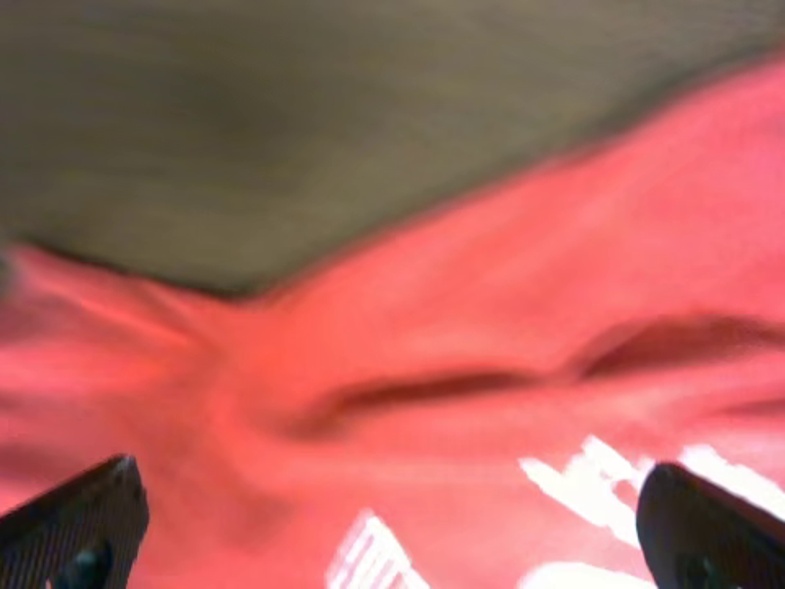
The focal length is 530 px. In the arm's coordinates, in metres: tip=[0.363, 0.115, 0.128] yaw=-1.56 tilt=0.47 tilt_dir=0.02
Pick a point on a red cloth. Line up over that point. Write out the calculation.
Red cloth: pixel (651, 303)
Where the gripper would land: (393, 383)
Gap right in the image ≈ 0.114 m
Gap up in the image ≈ 0.036 m
Image right, in the arm's axes = (cos(yaw), sin(yaw)) = (cos(-1.56), sin(-1.56)) = (0.011, -1.000)
Image up, in the arm's axes = (-sin(yaw), cos(yaw)) = (1.000, 0.011)
Move = gap right × image right + gap up × image up = 0.114 × (0.011, -1.000) + 0.036 × (1.000, 0.011) = (0.037, -0.114) m
Target = tip + move = (0.363, 0.115) + (0.037, -0.114) = (0.400, 0.001) m
Length of the move = √(0.037² + (-0.114)²) = 0.120 m
Lined up before the move (within 0.02 m)? 0.120 ≥ 0.02, so no
